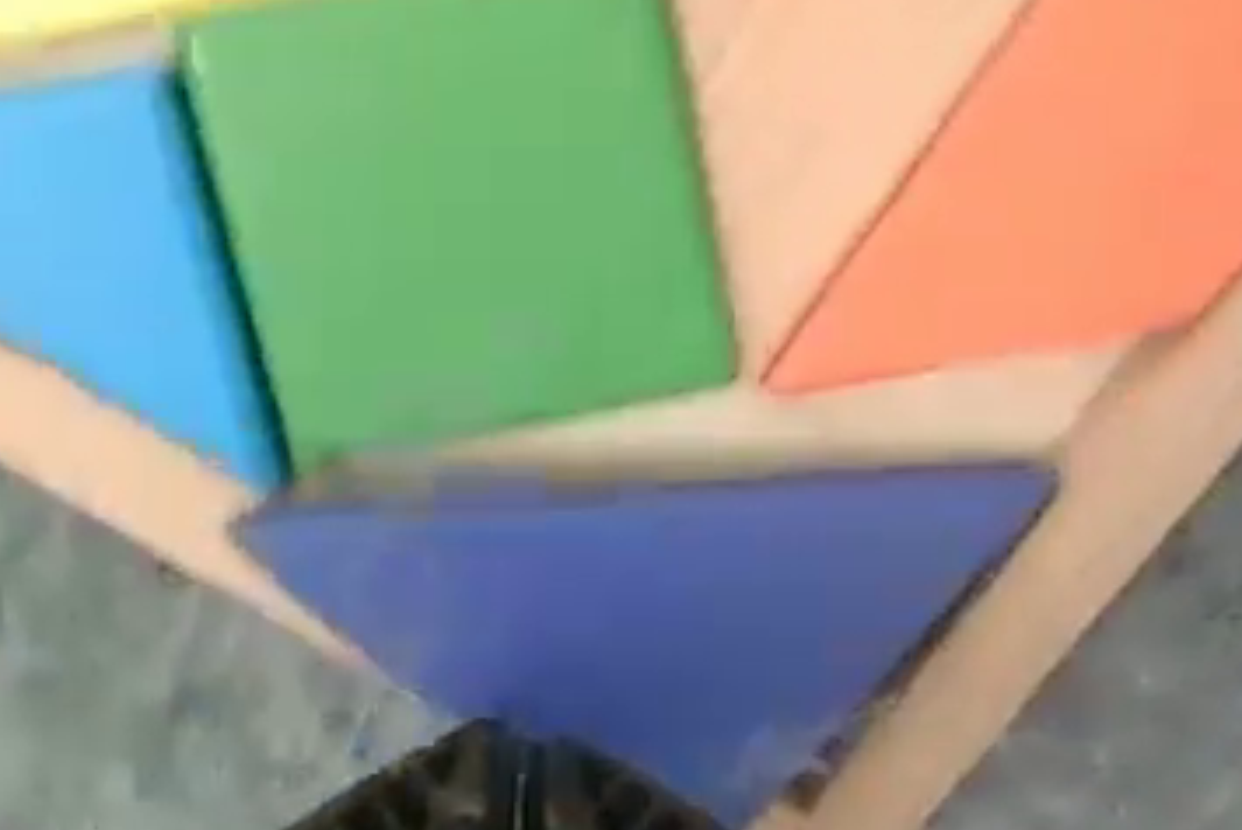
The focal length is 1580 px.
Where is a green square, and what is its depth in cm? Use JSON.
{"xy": [456, 162], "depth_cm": 12.4}
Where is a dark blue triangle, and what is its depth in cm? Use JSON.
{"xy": [697, 628], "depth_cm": 13.5}
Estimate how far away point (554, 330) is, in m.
0.13
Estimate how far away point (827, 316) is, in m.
0.13
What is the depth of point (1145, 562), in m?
0.14
